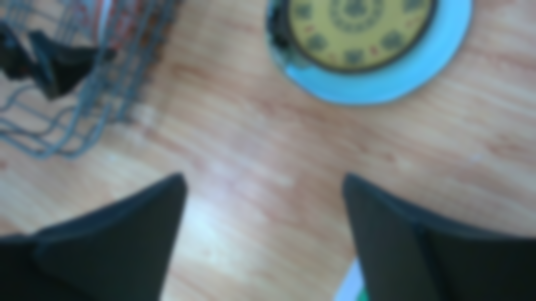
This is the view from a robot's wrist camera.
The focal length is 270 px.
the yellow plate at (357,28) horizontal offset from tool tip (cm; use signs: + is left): -9.7
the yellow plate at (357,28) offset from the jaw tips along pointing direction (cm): 19.5
